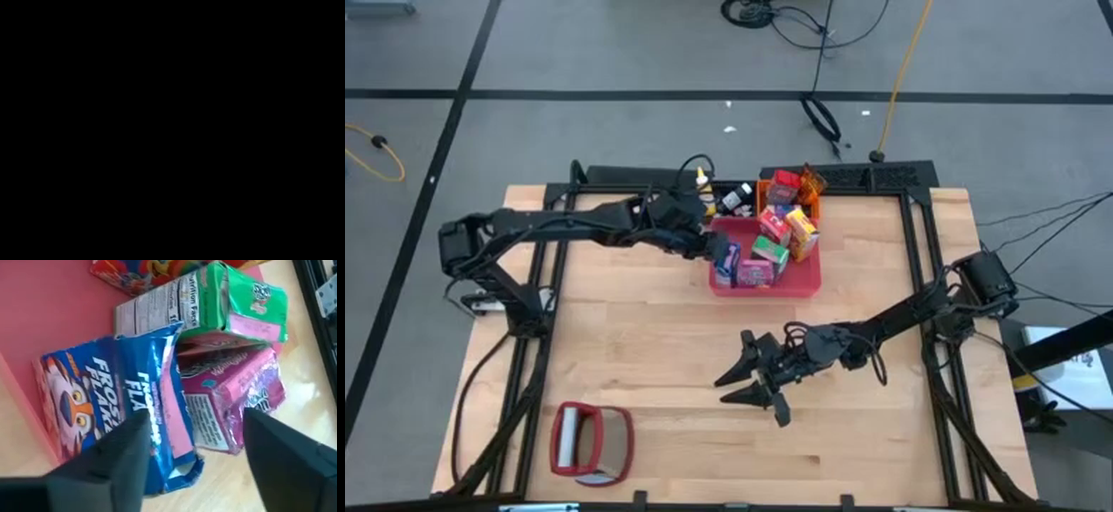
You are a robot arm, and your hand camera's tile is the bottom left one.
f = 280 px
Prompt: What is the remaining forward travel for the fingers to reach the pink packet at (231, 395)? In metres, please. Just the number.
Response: 0.045

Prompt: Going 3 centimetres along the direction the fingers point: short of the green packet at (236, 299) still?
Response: Yes.

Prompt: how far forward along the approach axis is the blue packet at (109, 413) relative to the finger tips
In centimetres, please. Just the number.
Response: 3.6

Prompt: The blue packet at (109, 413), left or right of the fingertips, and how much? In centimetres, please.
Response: left: 4.1

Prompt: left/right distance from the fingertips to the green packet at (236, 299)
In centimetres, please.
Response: right: 3.0

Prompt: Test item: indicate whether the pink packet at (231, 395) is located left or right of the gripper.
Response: right

